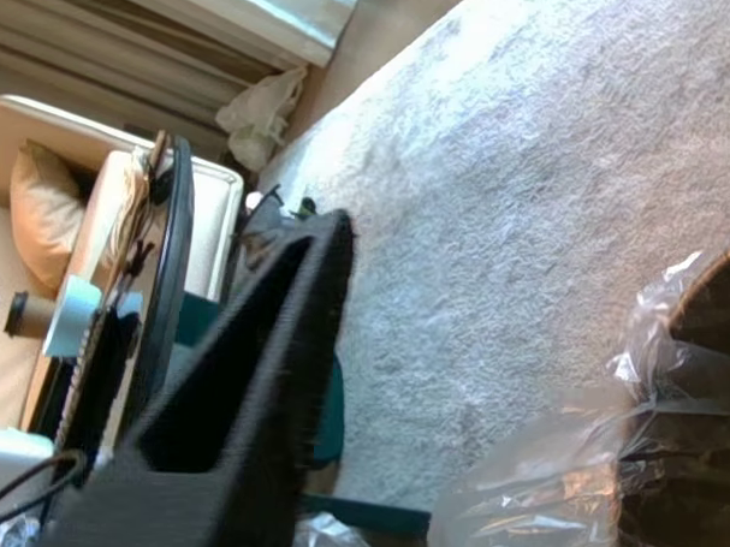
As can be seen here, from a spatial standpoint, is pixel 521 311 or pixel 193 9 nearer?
pixel 521 311

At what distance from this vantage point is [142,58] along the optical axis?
249.9cm

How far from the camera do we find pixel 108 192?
1.948 m

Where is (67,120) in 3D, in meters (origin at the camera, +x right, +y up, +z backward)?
(-0.677, 0.358, -1.983)

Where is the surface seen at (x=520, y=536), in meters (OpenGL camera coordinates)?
(0.067, -0.115, -0.331)

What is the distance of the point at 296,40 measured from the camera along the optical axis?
85.58 inches

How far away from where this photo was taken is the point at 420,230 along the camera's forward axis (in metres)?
1.342

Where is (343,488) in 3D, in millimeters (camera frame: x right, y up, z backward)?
(-31, -355, -1314)

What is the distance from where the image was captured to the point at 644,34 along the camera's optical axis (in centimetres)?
90.7

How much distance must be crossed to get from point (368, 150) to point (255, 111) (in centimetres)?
88.6

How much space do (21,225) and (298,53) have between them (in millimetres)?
827

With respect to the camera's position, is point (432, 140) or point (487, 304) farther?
point (432, 140)

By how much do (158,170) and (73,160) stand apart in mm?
1167

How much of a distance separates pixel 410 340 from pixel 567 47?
0.512 m

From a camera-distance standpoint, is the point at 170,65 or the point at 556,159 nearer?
the point at 556,159

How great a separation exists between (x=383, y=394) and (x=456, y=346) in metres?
0.220

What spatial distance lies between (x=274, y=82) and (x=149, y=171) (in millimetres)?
1448

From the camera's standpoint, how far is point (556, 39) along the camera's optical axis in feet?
3.622

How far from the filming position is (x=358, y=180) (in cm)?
170.4

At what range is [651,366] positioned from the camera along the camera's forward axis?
293 millimetres

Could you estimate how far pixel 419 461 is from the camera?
3.649 ft

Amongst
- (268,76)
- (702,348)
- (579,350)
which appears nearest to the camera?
(702,348)

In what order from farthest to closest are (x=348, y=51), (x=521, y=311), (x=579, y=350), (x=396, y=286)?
(x=348, y=51) > (x=396, y=286) > (x=521, y=311) > (x=579, y=350)
